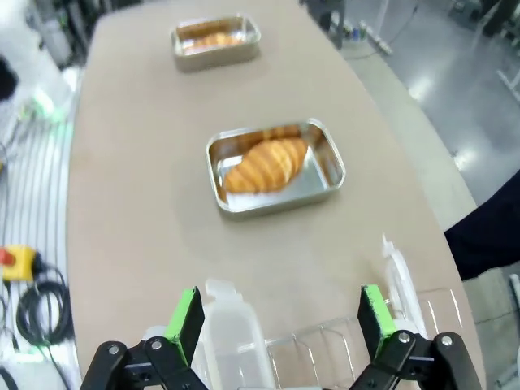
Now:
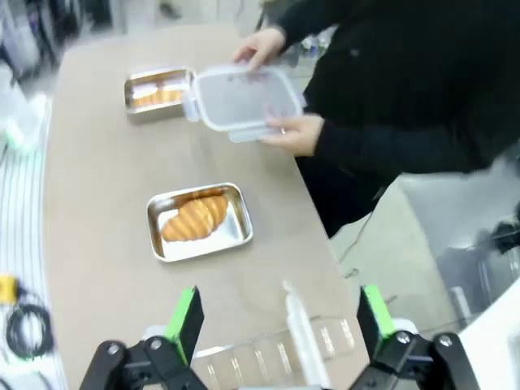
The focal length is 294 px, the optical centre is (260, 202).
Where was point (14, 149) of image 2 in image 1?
[42, 119]
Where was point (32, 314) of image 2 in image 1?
[51, 295]
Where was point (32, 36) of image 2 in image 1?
[62, 30]
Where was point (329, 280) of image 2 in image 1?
[429, 239]
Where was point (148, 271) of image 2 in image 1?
[206, 230]
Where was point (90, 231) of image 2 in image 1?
[131, 184]
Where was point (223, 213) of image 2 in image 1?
[303, 157]
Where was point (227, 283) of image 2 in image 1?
[311, 242]
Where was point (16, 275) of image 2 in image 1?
[37, 248]
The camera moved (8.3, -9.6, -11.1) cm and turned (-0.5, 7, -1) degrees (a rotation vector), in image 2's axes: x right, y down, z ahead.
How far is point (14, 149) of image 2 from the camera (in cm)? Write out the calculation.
In image 1: (42, 119)
Lens distortion: too large to triangulate
Estimated depth ≈ 69.0 cm
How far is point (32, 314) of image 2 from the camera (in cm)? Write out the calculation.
In image 1: (51, 295)
Lens distortion: too large to triangulate
Estimated depth ≈ 52.8 cm
